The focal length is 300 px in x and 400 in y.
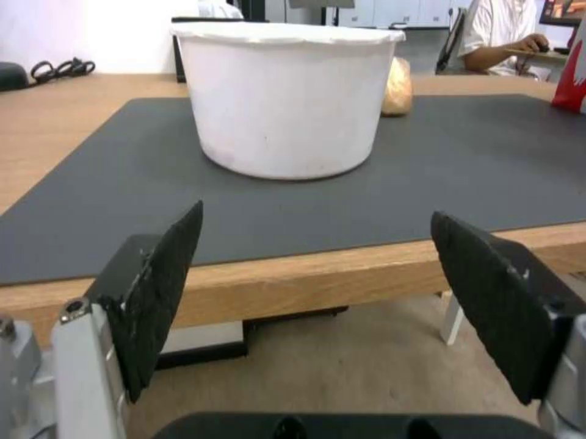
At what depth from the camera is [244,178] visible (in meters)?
0.29

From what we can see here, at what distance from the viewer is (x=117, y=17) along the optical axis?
2.308 ft

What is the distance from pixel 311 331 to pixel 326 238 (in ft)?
3.44

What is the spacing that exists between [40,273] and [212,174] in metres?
0.15

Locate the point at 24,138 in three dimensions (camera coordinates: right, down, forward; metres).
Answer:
(-0.318, -0.073, 0.351)

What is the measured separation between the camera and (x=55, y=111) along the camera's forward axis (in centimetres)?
44.7

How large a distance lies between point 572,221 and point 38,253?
0.41m

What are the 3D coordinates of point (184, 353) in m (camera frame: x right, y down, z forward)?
(-0.385, 0.358, 1.063)

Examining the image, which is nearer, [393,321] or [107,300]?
[107,300]

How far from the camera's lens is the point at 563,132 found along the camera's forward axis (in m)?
0.45

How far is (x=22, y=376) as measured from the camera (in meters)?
0.07

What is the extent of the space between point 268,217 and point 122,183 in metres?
0.14

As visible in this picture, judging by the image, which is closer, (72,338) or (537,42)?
(72,338)

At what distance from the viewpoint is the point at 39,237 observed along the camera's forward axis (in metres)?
0.20

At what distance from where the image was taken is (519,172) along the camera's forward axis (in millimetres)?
333

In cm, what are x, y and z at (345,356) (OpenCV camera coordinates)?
(20.4, 39.1, 113.4)

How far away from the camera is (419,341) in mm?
1204

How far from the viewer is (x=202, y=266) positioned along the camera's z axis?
0.20 meters

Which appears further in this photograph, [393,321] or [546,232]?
[393,321]

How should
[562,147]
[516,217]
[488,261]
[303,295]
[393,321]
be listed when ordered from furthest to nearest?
[393,321] → [562,147] → [516,217] → [303,295] → [488,261]

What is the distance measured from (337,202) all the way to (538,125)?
0.43 metres

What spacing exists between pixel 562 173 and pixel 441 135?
0.14 m

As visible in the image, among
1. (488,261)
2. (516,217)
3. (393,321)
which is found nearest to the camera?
(488,261)
